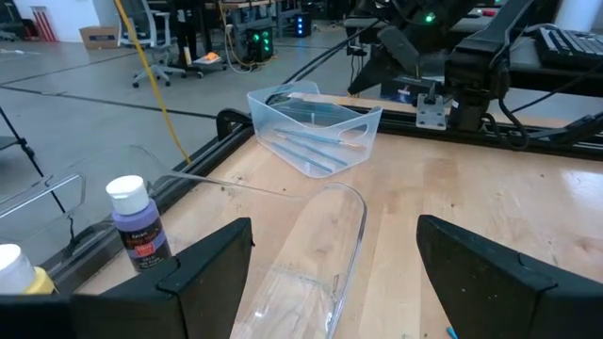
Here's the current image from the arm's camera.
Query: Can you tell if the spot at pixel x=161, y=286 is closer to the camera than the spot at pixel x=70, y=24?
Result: yes
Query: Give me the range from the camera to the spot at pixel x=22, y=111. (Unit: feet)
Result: 9.7 ft
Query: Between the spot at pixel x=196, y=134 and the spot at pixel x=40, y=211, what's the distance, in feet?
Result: 7.7 ft
